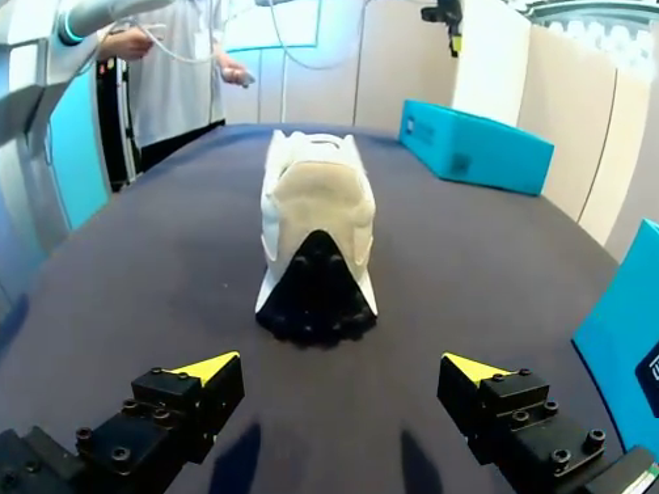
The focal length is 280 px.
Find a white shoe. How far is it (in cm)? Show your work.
Location: (316, 296)
Opposite edges: (262, 234), (372, 239)
Size in pixels = sqrt((372 - 262)^2 + (239 - 234)^2) = 110 px
Actual size ≈ 7.1 cm
Distance from the camera = focal length * actual size / size in pixels = 280 * 7.1 / 110 = 18.1 cm
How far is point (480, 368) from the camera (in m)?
0.09
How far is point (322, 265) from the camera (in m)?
0.16
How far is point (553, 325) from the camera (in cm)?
21.5
